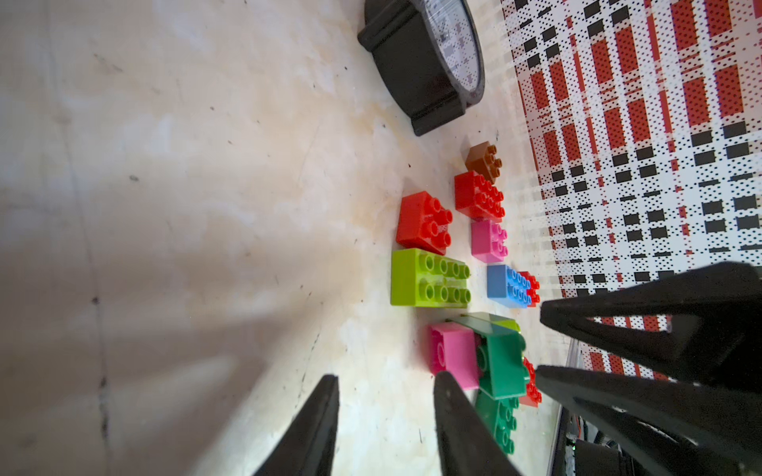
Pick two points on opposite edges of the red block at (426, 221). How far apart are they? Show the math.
True size ≈ 3.4 cm
Endpoints: (399, 218), (447, 225)
Apparent size = sqrt((447 - 399)^2 + (225 - 218)^2) = 49 px
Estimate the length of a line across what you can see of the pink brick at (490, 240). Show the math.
True size ≈ 3.4 cm
Endpoints: (471, 242), (504, 240)
Apparent size = sqrt((504 - 471)^2 + (242 - 240)^2) = 33 px
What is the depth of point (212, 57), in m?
0.104
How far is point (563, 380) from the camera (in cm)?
12.0
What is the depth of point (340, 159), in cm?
14.7
